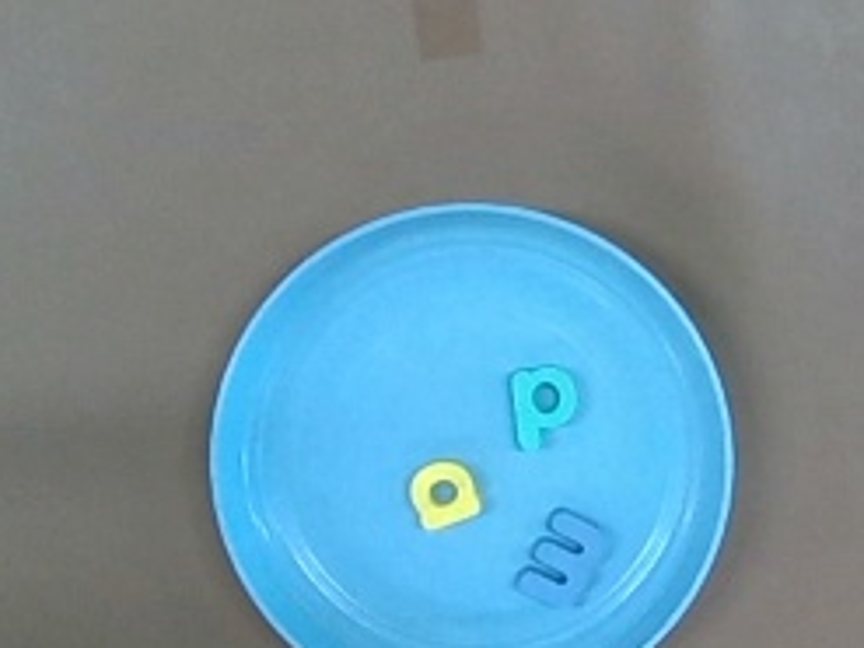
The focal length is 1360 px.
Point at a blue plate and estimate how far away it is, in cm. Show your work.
Pixel: (470, 439)
Edges: (211, 462), (732, 462)
Apparent size = 732 - 211 = 521 px
True size ≈ 19.8 cm
Depth = focal length × true size / apparent size = 1360 × 19.8 / 521 = 51.7 cm
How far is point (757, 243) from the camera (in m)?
0.532
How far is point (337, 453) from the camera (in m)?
0.531
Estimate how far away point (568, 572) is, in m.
0.537
